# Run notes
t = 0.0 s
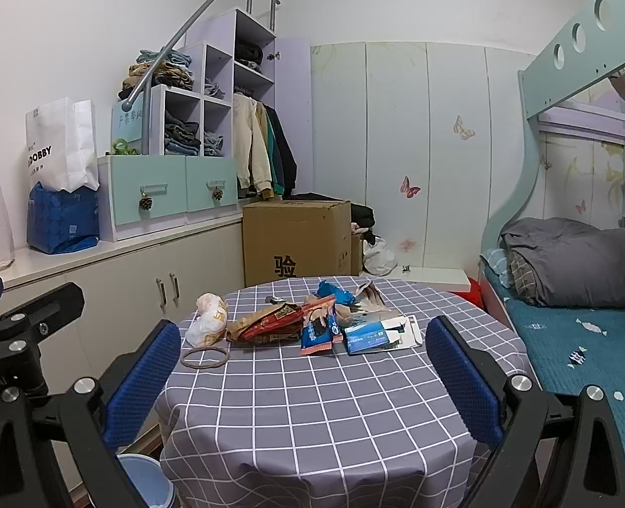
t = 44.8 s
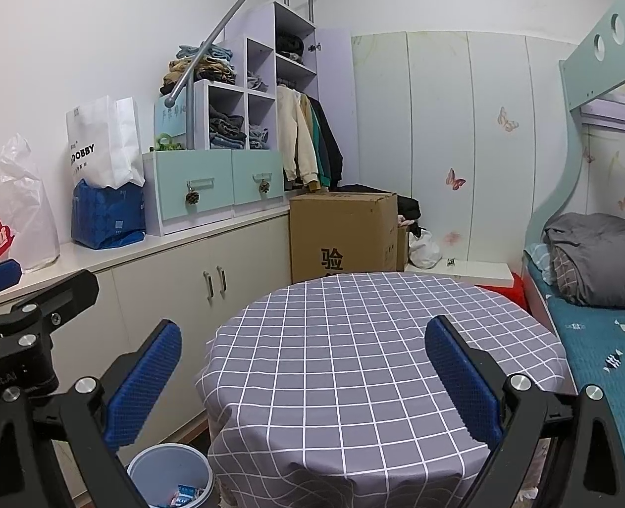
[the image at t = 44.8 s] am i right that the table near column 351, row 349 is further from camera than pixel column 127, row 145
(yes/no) No.
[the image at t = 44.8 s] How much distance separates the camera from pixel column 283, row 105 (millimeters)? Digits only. 1495
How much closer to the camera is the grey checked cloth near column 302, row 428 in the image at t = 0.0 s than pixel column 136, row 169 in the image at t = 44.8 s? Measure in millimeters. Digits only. 587
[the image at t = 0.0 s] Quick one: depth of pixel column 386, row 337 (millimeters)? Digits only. 429
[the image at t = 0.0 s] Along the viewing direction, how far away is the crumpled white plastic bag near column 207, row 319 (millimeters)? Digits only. 454
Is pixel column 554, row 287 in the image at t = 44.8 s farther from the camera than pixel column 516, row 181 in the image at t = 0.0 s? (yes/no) No.
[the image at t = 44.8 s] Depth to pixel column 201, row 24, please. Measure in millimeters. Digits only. 1287
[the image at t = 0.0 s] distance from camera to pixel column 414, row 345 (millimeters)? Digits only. 433
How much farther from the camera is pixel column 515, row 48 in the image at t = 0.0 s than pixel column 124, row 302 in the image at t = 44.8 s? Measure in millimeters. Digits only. 576
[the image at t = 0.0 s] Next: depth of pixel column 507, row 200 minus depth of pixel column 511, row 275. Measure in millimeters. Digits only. 275
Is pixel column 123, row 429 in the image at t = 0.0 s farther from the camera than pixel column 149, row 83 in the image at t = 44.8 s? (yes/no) No.
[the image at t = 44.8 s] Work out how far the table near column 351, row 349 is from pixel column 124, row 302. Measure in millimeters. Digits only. 679
